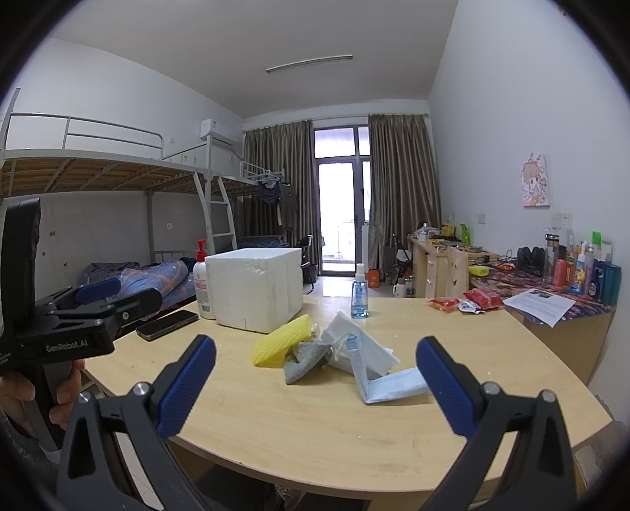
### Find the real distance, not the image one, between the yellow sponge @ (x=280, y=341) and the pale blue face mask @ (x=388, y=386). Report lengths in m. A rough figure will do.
Estimated: 0.17m.

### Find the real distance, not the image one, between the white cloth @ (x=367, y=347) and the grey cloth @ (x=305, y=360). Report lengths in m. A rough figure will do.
Estimated: 0.08m.

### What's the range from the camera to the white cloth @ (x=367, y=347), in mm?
Around 296mm.

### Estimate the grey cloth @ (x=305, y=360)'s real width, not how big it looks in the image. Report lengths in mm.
I'd put it at 39mm.

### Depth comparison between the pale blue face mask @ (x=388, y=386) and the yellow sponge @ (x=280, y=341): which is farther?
It would be the yellow sponge.

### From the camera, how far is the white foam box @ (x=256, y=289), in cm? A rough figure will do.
The camera is 48cm from the white foam box @ (x=256, y=289).

